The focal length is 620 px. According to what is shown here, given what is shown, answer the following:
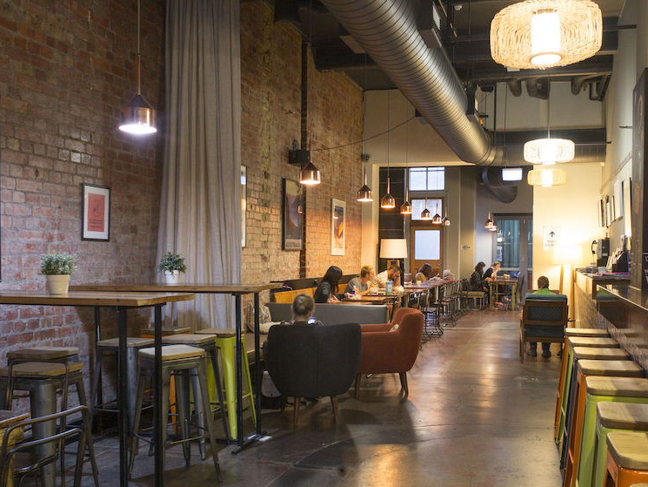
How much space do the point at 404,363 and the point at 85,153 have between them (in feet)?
10.6

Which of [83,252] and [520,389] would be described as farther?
[520,389]

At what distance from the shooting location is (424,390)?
6090 millimetres

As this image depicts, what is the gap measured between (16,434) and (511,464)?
2.90 meters

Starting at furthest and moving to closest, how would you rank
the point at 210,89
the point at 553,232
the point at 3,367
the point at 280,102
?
the point at 553,232
the point at 280,102
the point at 210,89
the point at 3,367

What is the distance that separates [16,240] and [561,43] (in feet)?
12.9

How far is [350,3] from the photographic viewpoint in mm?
4778

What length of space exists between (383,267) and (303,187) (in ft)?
23.7

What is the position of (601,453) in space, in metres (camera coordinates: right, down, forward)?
(0.98, 0.74, 2.09)

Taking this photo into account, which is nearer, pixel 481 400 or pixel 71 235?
pixel 71 235

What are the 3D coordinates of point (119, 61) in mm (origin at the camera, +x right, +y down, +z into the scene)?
(-1665, -1482, 5278)

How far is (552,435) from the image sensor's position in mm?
4491

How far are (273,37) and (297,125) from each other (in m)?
1.33

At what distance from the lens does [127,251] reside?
5.29 meters

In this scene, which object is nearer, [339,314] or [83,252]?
[83,252]

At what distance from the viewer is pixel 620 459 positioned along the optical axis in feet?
5.52

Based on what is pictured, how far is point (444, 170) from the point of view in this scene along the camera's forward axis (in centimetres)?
1792

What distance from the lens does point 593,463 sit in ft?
7.85

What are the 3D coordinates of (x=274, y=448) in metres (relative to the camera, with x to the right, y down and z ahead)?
(-0.34, 1.42, 4.26)

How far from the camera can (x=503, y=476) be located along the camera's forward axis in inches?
144

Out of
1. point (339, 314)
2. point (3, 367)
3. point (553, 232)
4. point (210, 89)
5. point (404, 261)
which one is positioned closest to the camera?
point (3, 367)

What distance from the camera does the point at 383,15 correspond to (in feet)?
16.7

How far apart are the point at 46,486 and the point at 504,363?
5.75 m
